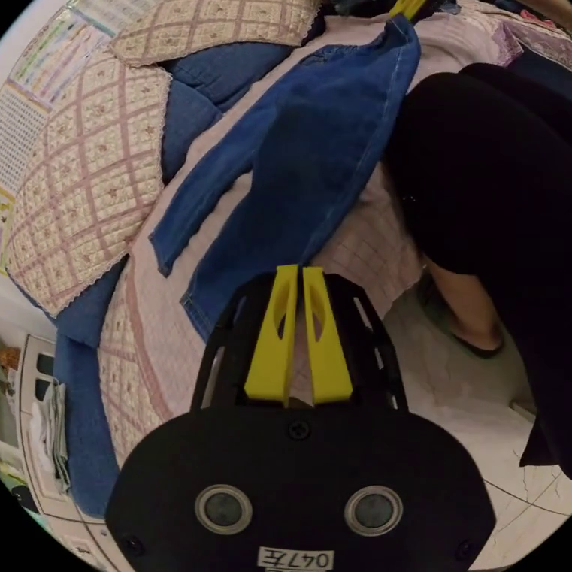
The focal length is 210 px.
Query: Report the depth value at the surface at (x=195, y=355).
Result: Approximately 0.300 m.
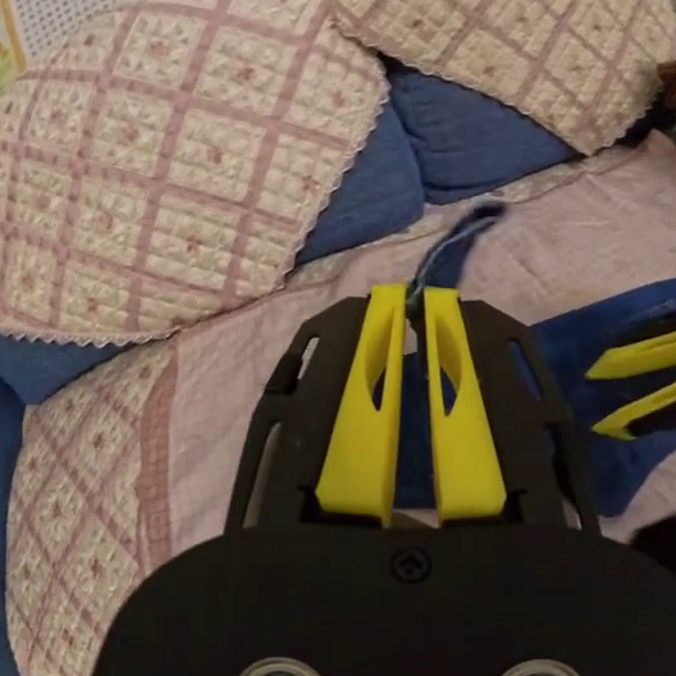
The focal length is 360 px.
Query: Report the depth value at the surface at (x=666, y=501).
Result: Approximately 0.279 m.
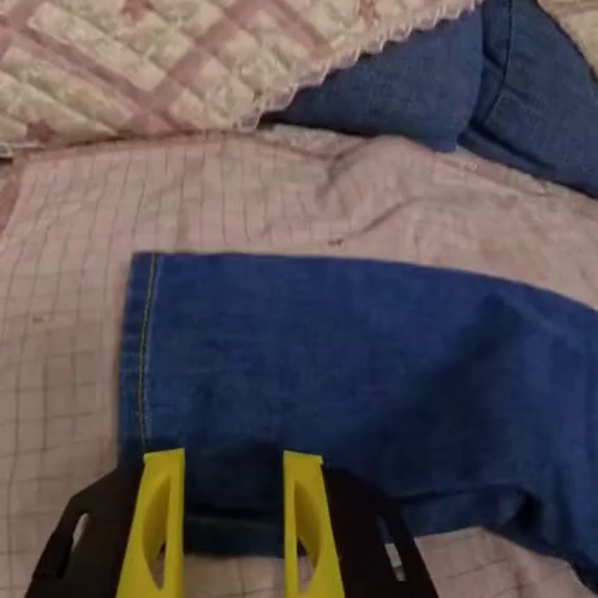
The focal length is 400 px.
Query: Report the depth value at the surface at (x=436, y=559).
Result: Approximately 0.202 m.
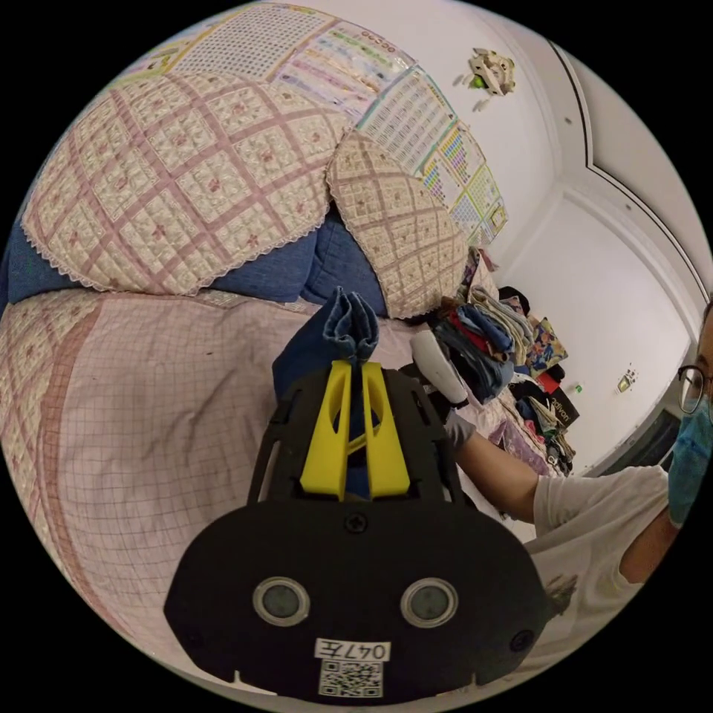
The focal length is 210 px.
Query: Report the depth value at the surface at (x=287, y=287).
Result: Approximately 0.611 m.
